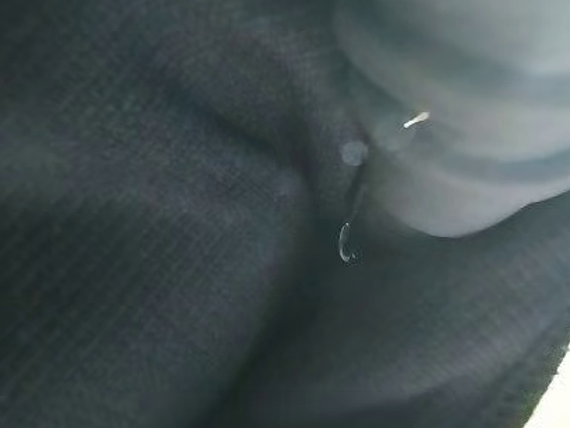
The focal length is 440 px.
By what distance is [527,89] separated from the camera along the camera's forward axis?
6.8 cm

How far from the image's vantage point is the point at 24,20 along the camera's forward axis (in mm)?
67

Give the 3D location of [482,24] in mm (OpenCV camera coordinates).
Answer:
(27, -26, 65)

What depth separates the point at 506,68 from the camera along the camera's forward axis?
0.225ft

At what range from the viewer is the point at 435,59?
0.072 meters

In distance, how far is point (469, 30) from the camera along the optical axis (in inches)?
2.61

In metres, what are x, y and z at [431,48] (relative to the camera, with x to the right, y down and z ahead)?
(0.022, -0.025, 0.071)

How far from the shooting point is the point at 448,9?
0.065 meters

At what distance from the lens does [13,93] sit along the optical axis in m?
0.066

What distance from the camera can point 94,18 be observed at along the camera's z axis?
6.9cm

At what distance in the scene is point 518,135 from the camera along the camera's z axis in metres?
0.075

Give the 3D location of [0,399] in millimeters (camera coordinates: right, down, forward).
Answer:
(-51, 34, 77)
